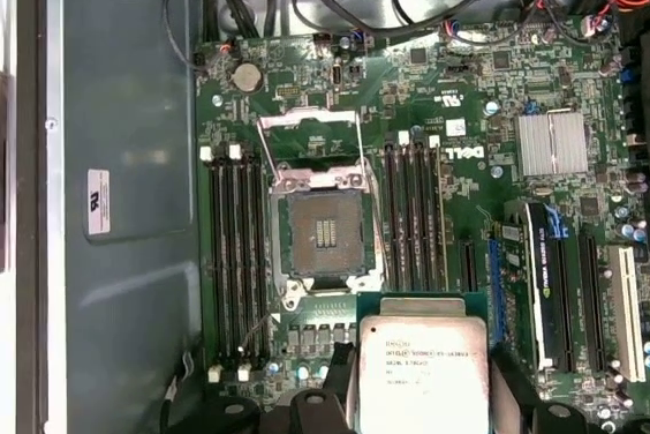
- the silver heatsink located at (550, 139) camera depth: 31 cm.
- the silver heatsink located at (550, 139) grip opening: 4 cm.
